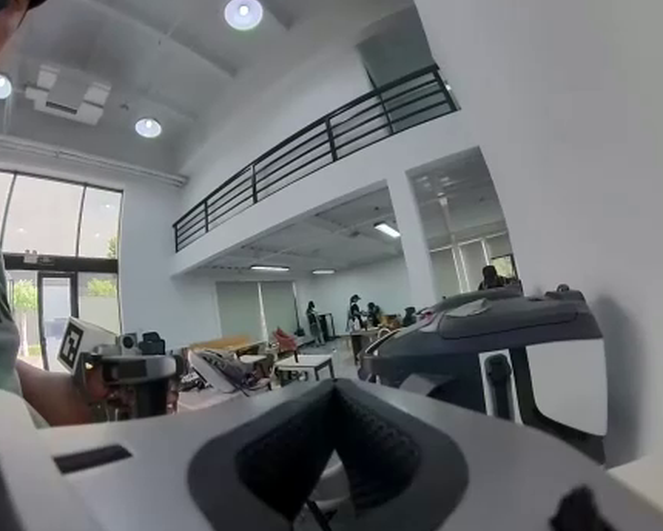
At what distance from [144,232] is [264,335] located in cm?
362.7

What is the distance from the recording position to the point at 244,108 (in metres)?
3.775

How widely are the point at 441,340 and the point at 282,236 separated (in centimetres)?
391.2

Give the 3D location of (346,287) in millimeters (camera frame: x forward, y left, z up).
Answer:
(5679, -361, -552)

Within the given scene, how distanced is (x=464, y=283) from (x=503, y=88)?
5.083 meters

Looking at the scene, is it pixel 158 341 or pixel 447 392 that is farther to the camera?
pixel 158 341

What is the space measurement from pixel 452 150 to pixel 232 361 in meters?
2.695

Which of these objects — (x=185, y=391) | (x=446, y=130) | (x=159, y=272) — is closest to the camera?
(x=185, y=391)

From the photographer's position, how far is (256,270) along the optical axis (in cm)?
582.4

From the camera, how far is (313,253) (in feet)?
17.663

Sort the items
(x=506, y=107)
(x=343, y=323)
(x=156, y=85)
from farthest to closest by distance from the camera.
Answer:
(x=343, y=323) → (x=156, y=85) → (x=506, y=107)

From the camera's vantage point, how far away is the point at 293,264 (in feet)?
17.578

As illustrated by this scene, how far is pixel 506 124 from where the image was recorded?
1.015m

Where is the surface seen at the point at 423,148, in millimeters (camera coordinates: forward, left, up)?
(2123, -925, 1187)

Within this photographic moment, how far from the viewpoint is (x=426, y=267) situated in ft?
6.825

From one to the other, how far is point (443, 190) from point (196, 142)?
4.998 m

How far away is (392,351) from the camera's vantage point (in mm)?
645

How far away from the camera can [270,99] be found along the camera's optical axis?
3498 millimetres

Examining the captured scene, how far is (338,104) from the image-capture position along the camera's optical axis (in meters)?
2.928

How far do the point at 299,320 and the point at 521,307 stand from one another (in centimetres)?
549.8

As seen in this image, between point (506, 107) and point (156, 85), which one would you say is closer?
point (506, 107)

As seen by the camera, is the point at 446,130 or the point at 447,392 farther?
the point at 446,130

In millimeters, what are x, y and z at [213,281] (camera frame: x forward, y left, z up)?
(5193, 2807, -380)
